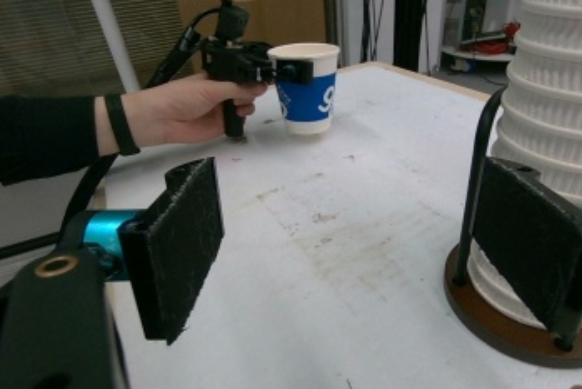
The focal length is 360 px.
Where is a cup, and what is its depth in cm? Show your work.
Location: (304, 95)
Edge pixels: (304, 44), (304, 134)
Apparent span = 134 - 44 = 90 px
Physical span: about 10.6 cm
Distance from the camera = focal length * physical span / apparent span = 360 * 10.6 / 90 = 42.4 cm
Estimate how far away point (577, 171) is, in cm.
14.9
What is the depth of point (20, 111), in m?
0.35
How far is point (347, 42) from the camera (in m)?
2.10
